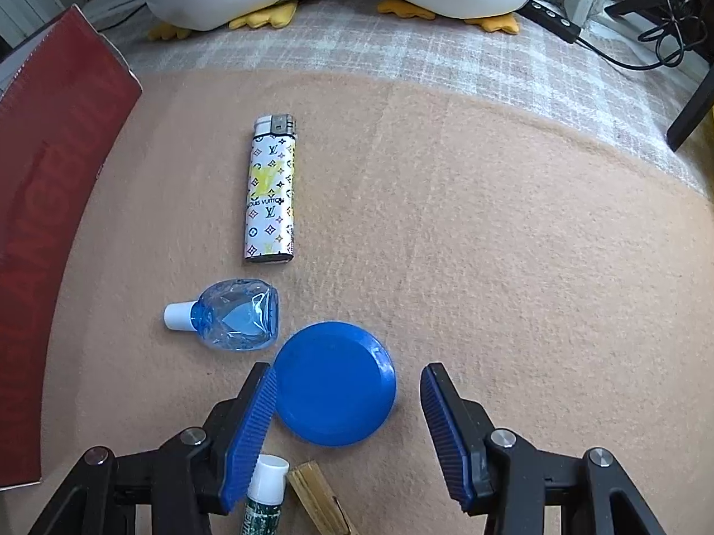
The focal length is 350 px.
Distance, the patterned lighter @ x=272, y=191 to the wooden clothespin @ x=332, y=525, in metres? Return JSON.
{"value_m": 0.150}
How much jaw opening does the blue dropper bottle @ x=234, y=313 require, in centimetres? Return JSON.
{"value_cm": 3.0}
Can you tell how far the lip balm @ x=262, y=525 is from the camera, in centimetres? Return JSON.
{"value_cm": 11.5}
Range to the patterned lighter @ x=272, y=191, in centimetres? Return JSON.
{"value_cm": 15.6}
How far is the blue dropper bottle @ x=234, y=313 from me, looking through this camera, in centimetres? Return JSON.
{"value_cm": 14.1}
